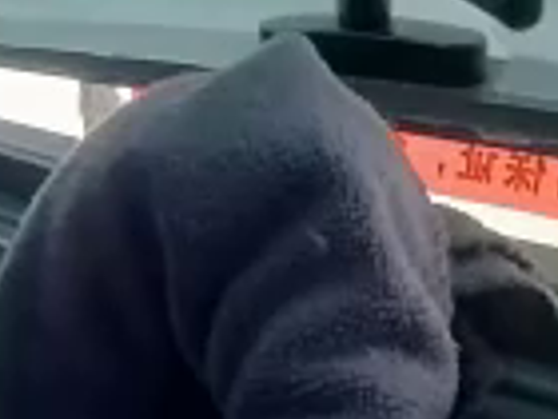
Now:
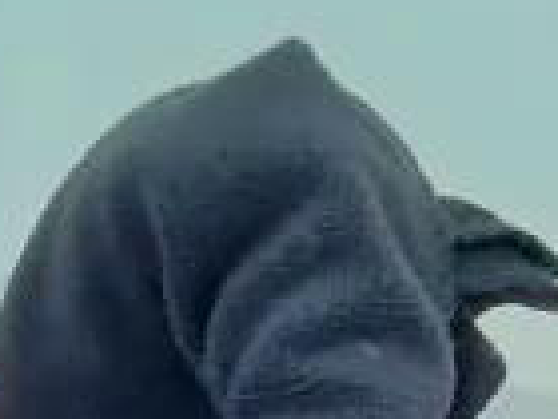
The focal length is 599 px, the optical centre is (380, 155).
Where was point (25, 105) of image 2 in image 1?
out of view
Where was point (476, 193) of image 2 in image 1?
out of view
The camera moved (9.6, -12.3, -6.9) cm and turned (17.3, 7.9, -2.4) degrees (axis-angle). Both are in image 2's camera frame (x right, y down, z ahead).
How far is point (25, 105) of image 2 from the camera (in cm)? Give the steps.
Match in image 1: out of view, so can't triangulate
Depth ≈ 40.0 cm
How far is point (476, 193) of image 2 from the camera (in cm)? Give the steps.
Match in image 1: out of view, so can't triangulate
Depth ≈ 30.3 cm
